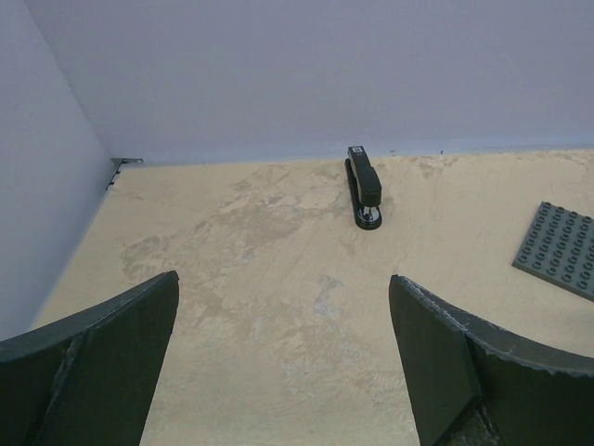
camera range to the surface at (381, 85):
55.8 centimeters
direct distance the surface at (170, 212)–the surface at (357, 80):
34.9 centimeters
the surface at (328, 277) camera distance:
44.5 centimeters
the surface at (355, 156) distance from lens:
54.0 centimeters
the surface at (257, 61) camera depth:
53.7 centimeters
the surface at (170, 212) camera depth:
54.3 centimeters
